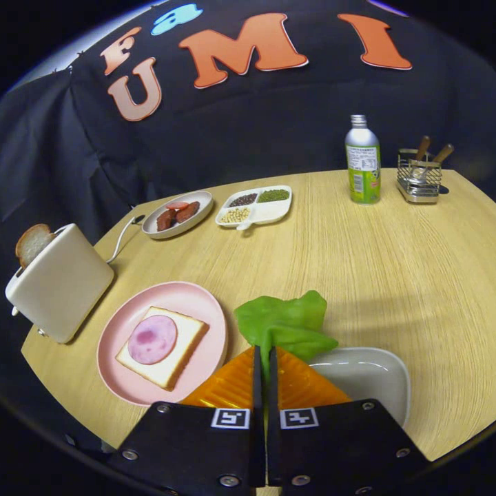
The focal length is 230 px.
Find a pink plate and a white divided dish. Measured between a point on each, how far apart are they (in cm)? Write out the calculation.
Pink plate: pixel (179, 297), depth ≈ 31.2 cm
White divided dish: pixel (268, 212), depth ≈ 44.4 cm
Difference in the image plane ≈ 21.5 cm
Depth difference = 44.4 - 31.2 = 13.2 cm
Straight-line distance = √(difference in the image plane² + depth difference²) = √(21.5² + 13.2²) = 25.2 cm
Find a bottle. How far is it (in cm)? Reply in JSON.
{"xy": [362, 143], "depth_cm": 31.2}
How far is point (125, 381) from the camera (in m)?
0.201
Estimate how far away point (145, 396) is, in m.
0.184
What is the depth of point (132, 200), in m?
1.035
